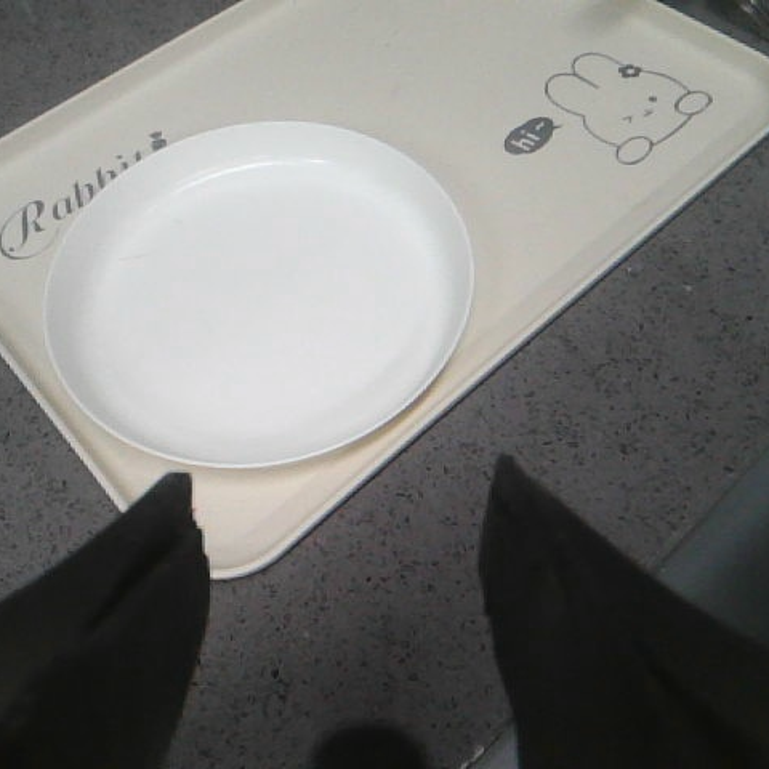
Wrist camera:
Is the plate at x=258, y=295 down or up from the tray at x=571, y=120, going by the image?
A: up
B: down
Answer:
B
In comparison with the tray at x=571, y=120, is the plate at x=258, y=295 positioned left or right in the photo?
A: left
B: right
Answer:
A
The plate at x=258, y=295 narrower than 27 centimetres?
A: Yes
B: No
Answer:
A
